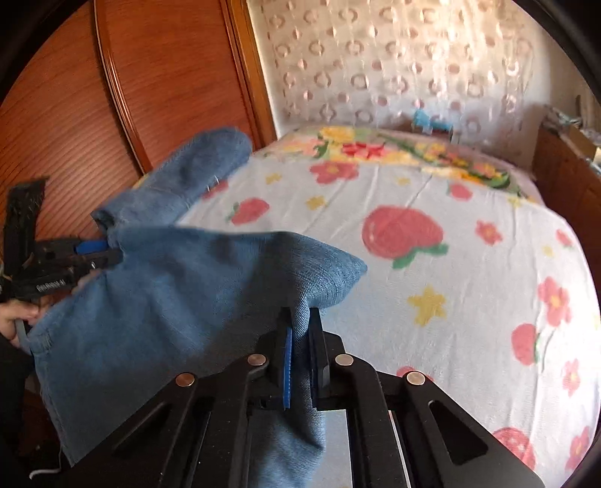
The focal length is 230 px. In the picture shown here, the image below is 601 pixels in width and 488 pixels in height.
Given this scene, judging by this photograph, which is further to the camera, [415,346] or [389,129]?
[389,129]

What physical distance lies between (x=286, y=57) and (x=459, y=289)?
2.096 metres

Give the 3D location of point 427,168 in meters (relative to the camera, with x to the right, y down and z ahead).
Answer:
(0.547, -0.379, 0.852)

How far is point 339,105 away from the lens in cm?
160.3

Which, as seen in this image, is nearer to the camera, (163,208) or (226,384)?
(226,384)

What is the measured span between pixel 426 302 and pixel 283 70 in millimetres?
2123

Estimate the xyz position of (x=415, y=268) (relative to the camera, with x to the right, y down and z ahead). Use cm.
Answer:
(9.4, 0.9, 17.5)

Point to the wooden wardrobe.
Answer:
(113, 94)

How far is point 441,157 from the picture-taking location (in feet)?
2.979

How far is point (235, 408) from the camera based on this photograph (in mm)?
56

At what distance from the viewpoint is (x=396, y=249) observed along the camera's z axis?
19.4 cm

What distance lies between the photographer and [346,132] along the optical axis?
46.62 inches

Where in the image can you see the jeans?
(169, 308)

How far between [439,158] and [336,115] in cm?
110.5

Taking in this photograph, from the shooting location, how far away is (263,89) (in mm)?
1640

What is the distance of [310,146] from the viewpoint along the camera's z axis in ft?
3.567

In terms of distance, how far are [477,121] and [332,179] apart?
1735mm

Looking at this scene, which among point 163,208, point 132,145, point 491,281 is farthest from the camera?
point 132,145

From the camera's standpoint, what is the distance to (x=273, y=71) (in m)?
1.559

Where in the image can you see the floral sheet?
[451, 282]
